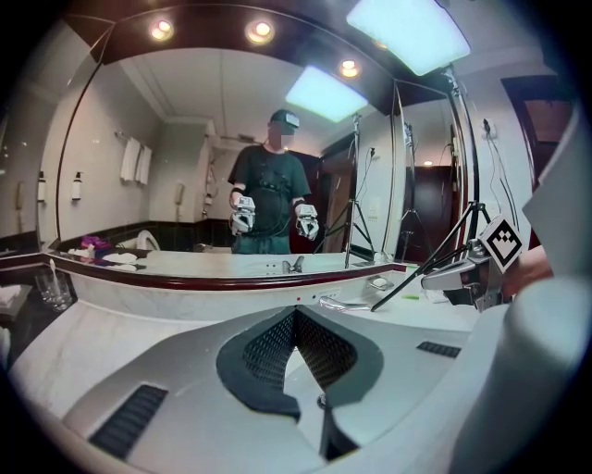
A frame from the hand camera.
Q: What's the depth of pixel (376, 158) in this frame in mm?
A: The camera is 933 mm from pixel (376, 158).
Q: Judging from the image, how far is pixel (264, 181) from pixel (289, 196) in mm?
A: I'd say 203 mm.
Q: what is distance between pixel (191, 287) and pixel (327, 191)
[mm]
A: ~1854 mm
